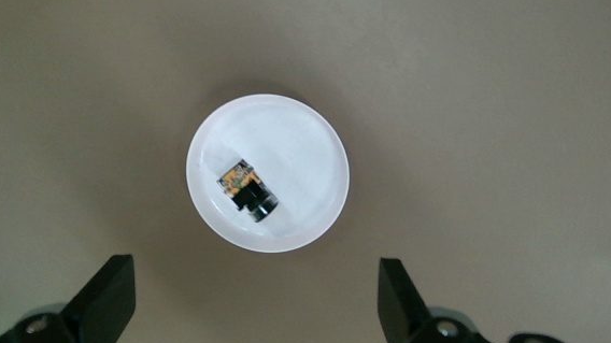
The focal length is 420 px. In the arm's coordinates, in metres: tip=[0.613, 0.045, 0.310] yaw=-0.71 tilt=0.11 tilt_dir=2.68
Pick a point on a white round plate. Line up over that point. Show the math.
White round plate: pixel (283, 139)
Spot straight below the gripper: (305, 130)
Offset right in the image ≈ -0.026 m
Offset up in the image ≈ -0.010 m
Image right, in the arm's axes = (cos(yaw), sin(yaw)) = (cos(-0.71), sin(-0.71)) = (0.758, -0.652)
Image up, in the arm's axes = (-sin(yaw), cos(yaw)) = (0.652, 0.758)
Move = offset right * image right + offset up * image up = -0.026 * (0.758, -0.652) + (-0.010) * (0.652, 0.758) = (-0.026, 0.009) m
Goal = tip + move = (0.613, 0.045) + (-0.026, 0.009) = (0.587, 0.054) m
Distance to move = sqrt((-0.026)^2 + 0.009^2) = 0.028 m
Lined up before the move (within 0.02 m)? 0.028 >= 0.02, so no
